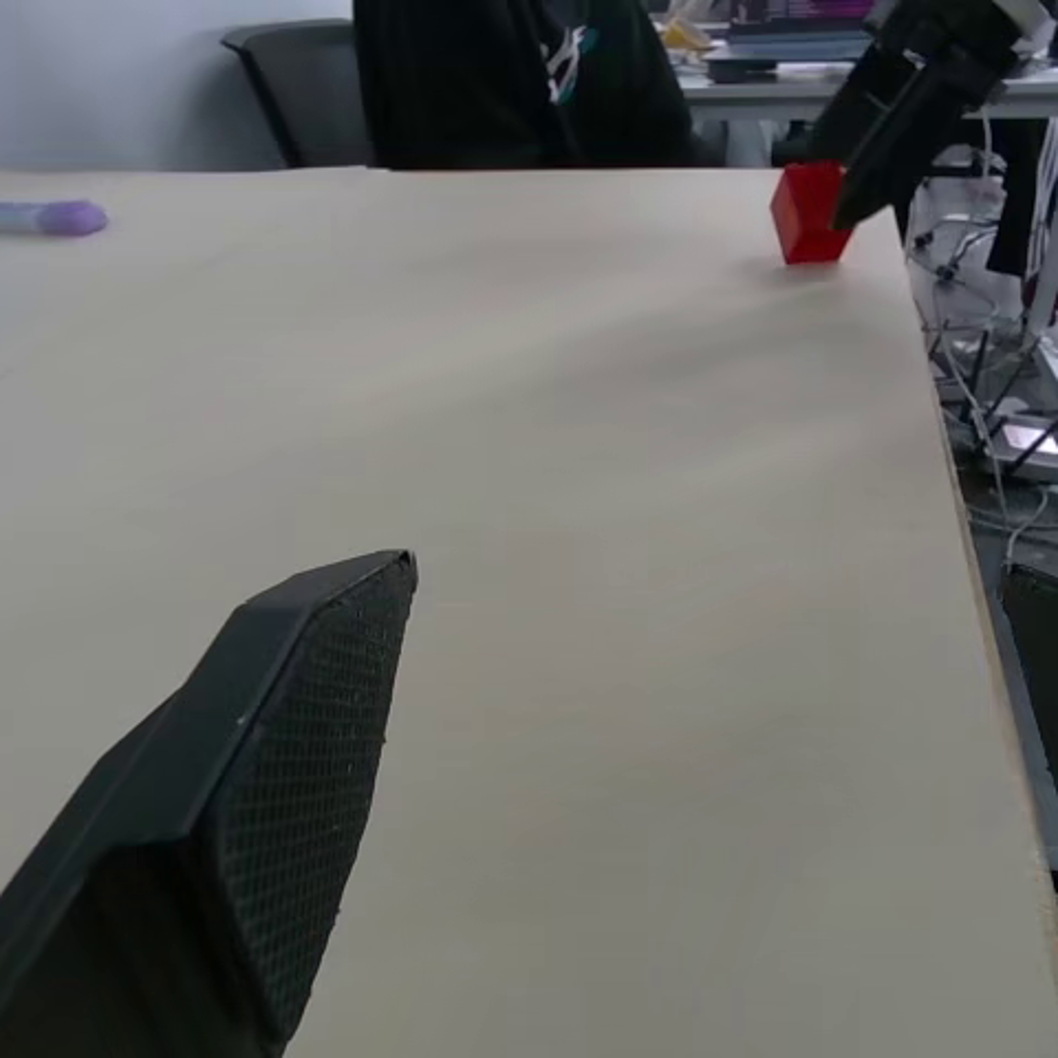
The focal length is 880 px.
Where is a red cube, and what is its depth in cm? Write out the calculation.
Position in the image: (807, 214)
Endpoints: (803, 164), (816, 262)
Apparent size = sqrt((816 - 803)^2 + (262 - 164)^2) = 99 px
Physical size: about 4.8 cm
Distance = focal length * physical size / apparent size = 880 * 4.8 / 99 = 42.7 cm
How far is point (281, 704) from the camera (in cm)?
6.7
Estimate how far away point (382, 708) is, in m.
0.091
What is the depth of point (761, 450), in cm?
30.0
